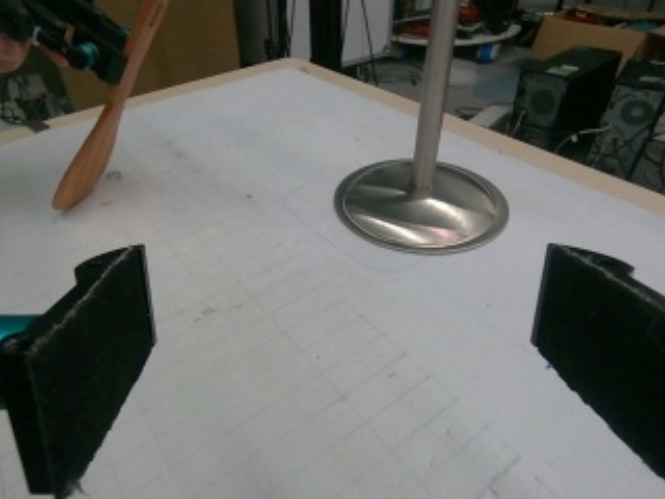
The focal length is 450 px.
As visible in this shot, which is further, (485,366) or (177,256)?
(177,256)

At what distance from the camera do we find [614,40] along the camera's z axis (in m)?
2.247

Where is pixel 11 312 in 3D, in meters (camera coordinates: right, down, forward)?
(-0.230, 0.045, 0.303)

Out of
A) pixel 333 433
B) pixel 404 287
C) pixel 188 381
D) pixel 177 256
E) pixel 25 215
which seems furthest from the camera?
pixel 25 215

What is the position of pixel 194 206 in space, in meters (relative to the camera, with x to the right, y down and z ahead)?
(-0.128, -0.039, 0.407)

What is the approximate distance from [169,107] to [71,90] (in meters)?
1.511

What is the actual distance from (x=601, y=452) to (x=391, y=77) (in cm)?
273.2

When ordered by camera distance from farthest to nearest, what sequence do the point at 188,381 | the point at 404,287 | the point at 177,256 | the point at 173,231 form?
the point at 173,231 > the point at 177,256 > the point at 404,287 > the point at 188,381

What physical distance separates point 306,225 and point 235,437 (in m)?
0.193

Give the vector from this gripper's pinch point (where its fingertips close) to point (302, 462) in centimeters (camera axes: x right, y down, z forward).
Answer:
(-1.5, 9.9, 11.0)

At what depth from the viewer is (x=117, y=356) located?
0.078 m

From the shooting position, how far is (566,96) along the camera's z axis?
1.564 metres

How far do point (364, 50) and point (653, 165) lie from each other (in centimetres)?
127.0

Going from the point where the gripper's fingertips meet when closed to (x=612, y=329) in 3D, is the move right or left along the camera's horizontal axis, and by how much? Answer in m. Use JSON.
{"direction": "right", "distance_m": 0.048}

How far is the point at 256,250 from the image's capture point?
355 mm

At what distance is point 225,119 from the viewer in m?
0.565

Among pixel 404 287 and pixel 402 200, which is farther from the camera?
pixel 402 200

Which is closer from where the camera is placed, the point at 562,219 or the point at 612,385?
the point at 612,385

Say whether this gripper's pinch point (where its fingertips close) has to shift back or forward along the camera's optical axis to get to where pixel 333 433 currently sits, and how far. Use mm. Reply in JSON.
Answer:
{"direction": "forward", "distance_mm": 123}

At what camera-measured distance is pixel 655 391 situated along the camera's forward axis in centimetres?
7.2

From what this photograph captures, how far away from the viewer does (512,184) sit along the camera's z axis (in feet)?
1.415

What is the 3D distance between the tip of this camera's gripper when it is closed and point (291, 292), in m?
0.209

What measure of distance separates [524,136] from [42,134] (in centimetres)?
159.4

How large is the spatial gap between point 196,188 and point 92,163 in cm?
9.6

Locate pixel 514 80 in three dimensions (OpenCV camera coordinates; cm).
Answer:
(101.9, -95.8, 263.5)

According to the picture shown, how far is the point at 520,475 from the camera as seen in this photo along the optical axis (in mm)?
220

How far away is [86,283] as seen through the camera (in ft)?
0.237
